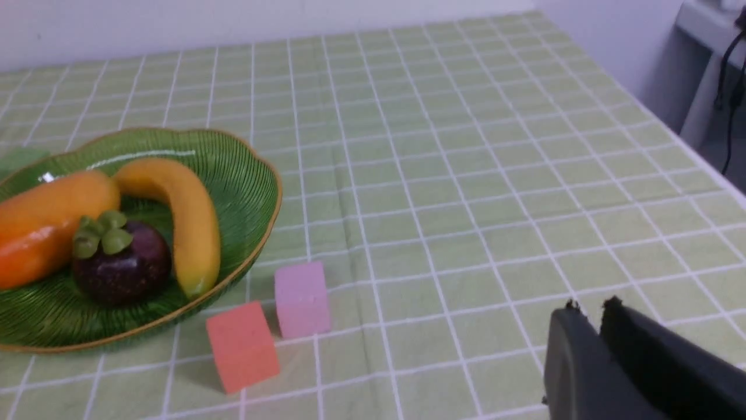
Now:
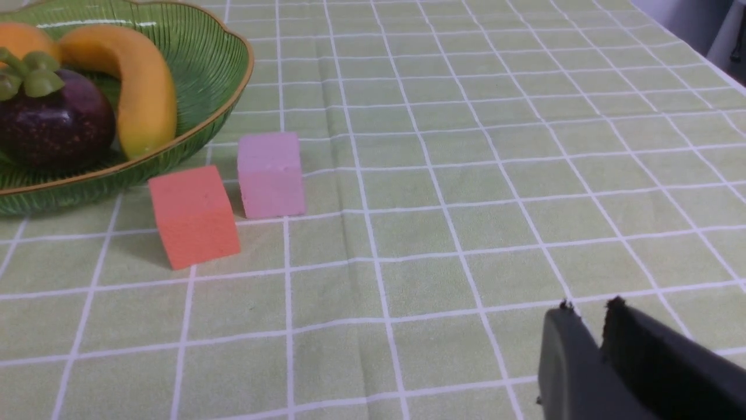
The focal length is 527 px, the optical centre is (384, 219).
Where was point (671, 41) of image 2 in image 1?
[646, 119]
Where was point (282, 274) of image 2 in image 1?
[315, 393]
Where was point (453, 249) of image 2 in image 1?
[457, 358]
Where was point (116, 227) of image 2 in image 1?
[178, 355]
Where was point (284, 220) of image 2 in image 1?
[314, 338]
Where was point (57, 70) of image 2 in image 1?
[124, 224]
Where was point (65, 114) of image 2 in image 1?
[134, 263]
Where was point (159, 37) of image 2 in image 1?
[198, 162]
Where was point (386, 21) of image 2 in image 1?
[390, 119]
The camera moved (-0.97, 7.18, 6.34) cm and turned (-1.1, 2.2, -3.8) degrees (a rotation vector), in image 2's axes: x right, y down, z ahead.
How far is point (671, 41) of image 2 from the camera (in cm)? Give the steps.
Same point in image 1: (646, 119)
Lens distortion: small
With the camera's turn undone = (646, 119) rotated by (1.1, -2.2, 3.8) degrees = (628, 127)
Shift in y = 127 - 41 = 86 px
Pixels from centre = 127 - 219 = -92 px
Depth = (focal length * move down - pixels from centre * move ahead) / shift = (527 * 7.18 - (-92) * 6.34) / 86 = (3783.86 - (-583.28)) / 86 = 4367.14 / 86 = 50.8 cm
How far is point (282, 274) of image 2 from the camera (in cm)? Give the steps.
Same point in image 1: (315, 393)
Lens distortion: small
With the camera's turn undone = (315, 393) rotated by (1.1, -2.2, 3.8) degrees = (284, 377)
Shift in y = 377 - 274 = 103 px
Pixels from centre = 377 - 219 = 158 px
Depth = (focal length * move down - pixels from centre * move ahead) / shift = (527 * 7.18 - 158 * 6.34) / 103 = (3783.86 - 1001.72) / 103 = 2782.14 / 103 = 27.0 cm
